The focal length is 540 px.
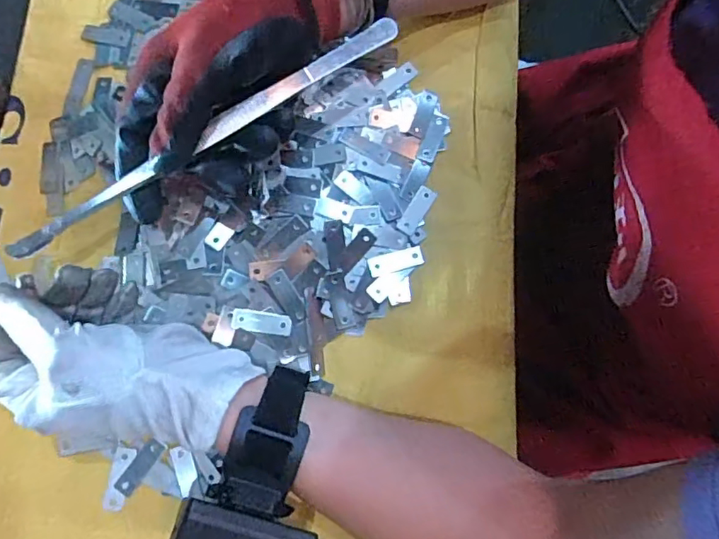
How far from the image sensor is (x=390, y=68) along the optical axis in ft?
1.252

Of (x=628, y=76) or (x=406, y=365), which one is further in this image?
(x=628, y=76)

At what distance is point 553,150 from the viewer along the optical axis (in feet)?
1.599

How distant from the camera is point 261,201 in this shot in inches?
13.62

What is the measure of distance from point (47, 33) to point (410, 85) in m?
0.259

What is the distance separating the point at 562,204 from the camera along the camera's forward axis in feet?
1.525

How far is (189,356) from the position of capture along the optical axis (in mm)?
272

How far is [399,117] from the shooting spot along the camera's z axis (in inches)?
14.50

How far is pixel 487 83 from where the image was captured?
1.243ft

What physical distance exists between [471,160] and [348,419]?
7.44 inches

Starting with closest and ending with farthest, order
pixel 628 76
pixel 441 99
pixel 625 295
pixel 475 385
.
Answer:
pixel 625 295 → pixel 475 385 → pixel 441 99 → pixel 628 76

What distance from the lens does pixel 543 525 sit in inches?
10.01

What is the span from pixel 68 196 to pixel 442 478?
0.296 meters

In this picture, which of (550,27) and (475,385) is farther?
(550,27)

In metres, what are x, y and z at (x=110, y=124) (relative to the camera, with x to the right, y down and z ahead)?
(-0.166, -0.097, 0.362)

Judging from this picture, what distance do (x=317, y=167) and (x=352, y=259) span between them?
0.213 ft

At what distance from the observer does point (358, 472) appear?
10.57 inches

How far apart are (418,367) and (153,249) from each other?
17.8 cm

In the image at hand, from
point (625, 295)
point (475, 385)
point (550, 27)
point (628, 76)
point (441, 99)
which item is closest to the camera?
point (625, 295)

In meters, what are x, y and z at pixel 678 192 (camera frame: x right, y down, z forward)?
(0.151, -0.037, 0.256)

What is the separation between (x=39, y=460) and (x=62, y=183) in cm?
17.7

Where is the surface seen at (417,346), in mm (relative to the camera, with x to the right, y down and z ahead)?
(35, 48, 333)

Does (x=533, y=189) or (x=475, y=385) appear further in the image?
(x=533, y=189)
